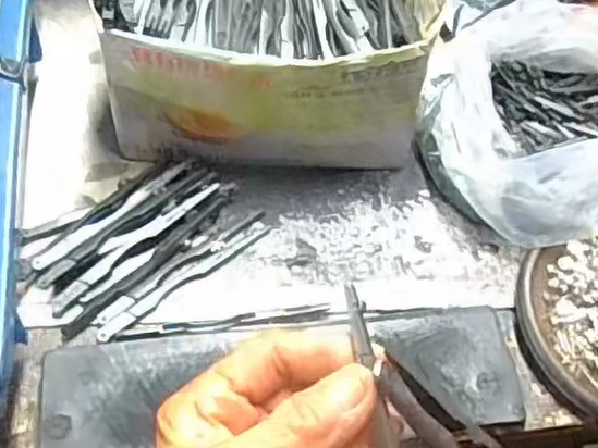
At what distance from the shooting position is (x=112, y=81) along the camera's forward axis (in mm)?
350

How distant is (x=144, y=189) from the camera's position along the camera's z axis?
0.38 metres

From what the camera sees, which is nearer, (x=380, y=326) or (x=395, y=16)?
(x=380, y=326)

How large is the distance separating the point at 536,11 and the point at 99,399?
308mm

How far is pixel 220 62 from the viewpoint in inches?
12.64

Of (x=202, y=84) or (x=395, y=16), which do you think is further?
(x=395, y=16)

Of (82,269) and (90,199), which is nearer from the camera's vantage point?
(82,269)

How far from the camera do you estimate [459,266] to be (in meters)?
0.38

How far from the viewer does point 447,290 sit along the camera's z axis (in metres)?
0.37

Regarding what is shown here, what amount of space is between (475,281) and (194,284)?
14.5cm

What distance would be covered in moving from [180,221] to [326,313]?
90 mm

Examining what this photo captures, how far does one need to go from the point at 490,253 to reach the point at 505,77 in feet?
0.38

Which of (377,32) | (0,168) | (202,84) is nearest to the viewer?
(0,168)

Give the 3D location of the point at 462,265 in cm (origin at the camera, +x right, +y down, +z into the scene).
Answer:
(8.6, 2.2, 38.0)

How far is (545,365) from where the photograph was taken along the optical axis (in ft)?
1.13

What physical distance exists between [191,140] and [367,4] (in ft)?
0.41

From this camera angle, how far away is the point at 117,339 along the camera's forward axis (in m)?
0.34

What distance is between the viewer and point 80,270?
1.151 feet

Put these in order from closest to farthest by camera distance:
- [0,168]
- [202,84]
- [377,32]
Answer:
[0,168] < [202,84] < [377,32]

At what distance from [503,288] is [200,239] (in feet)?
0.52

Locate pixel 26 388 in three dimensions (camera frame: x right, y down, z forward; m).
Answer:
(-0.125, 0.075, 0.330)

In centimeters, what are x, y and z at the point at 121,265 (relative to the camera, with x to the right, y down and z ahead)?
(-8.9, 2.1, 35.7)

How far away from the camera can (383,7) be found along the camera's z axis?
0.40 metres
